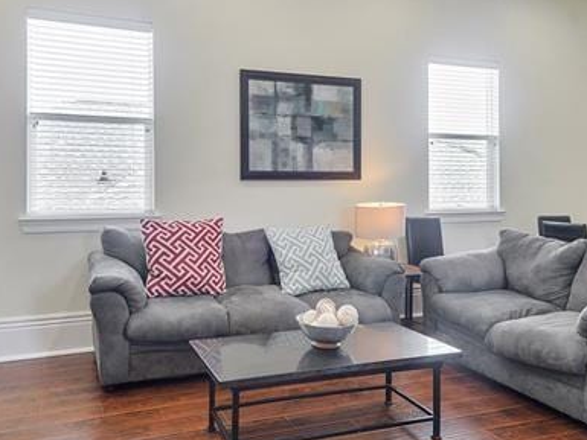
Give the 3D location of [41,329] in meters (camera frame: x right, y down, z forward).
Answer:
(-1.74, 0.76, 3.63)

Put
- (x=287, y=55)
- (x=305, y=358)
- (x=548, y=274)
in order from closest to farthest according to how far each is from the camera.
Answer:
1. (x=305, y=358)
2. (x=548, y=274)
3. (x=287, y=55)

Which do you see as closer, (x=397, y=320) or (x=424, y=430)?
(x=424, y=430)

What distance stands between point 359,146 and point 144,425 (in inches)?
113

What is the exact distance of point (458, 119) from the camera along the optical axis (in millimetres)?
5068

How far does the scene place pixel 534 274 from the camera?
351 cm

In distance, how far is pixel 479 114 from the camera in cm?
518

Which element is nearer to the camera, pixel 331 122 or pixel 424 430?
pixel 424 430

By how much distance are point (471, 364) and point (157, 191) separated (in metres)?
2.44

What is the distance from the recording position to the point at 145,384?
10.3 ft

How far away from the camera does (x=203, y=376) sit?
3248 millimetres

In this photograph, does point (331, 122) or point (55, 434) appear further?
point (331, 122)

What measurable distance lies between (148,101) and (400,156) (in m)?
2.25

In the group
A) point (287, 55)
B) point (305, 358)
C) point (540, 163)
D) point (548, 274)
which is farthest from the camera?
point (540, 163)

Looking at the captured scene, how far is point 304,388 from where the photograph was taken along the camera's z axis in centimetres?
302

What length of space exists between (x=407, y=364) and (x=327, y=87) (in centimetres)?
271

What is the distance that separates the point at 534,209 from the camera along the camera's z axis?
544cm

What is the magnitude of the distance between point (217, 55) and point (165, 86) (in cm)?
48

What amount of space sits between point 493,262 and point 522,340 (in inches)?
42.5

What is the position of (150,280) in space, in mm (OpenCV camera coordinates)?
(-931, 392, 3417)

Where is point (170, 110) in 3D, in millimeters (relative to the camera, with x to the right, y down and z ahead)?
(-933, -829, 3921)

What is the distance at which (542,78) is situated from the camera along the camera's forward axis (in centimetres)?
540

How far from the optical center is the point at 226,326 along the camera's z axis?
311 centimetres
